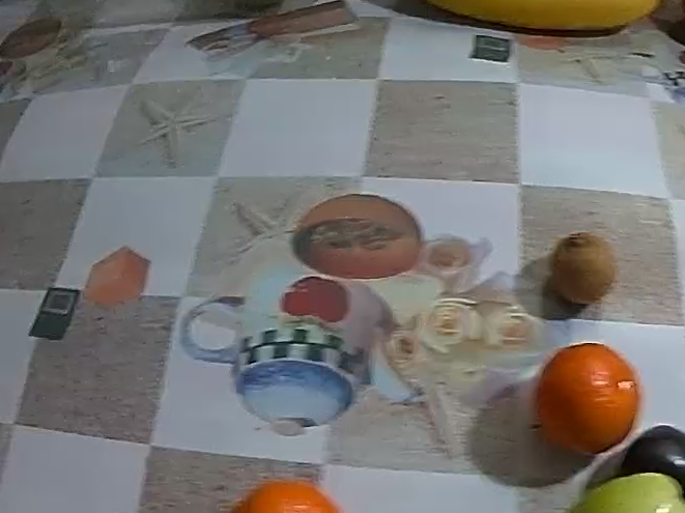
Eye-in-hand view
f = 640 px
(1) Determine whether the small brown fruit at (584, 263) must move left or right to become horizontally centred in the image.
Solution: Left
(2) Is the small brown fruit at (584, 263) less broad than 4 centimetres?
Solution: Yes
